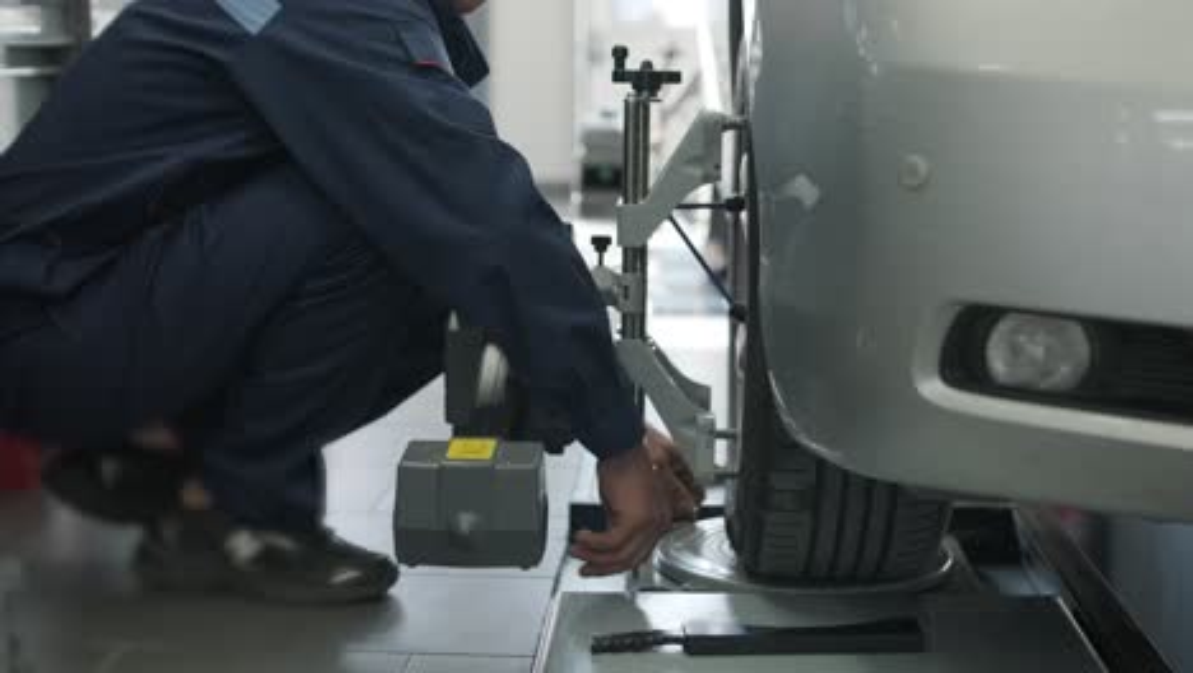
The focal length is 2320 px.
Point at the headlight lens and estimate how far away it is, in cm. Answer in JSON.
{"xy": [1038, 353], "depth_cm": 192.6}
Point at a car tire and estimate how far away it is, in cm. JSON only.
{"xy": [809, 488], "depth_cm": 238.1}
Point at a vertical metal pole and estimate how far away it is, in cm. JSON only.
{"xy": [636, 197], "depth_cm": 251.4}
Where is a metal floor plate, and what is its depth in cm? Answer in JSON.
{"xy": [722, 572], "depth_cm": 259.8}
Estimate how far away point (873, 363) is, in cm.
195.5
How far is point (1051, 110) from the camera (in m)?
1.839
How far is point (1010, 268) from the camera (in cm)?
186.1
